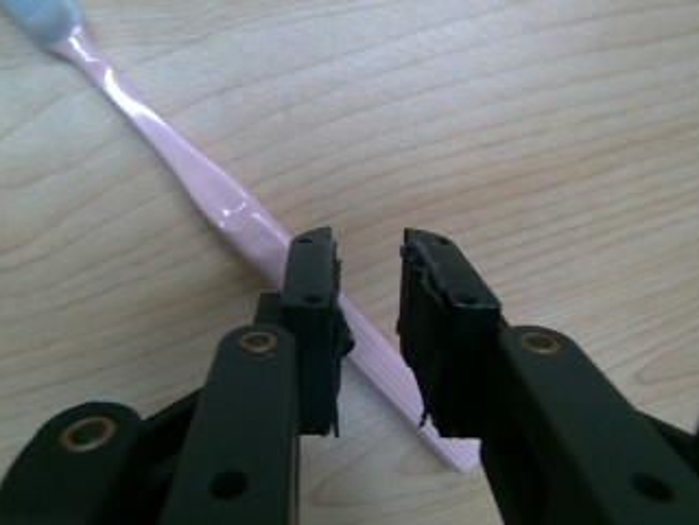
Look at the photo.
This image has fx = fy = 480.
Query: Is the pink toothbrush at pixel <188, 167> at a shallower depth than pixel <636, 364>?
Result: yes
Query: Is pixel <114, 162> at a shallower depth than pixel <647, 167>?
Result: yes
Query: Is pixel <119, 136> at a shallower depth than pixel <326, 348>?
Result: no
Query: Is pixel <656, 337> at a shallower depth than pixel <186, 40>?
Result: no
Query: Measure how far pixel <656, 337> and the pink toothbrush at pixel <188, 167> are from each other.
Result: I'd say 162 millimetres.
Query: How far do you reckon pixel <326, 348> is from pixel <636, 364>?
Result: Roughly 136 millimetres.
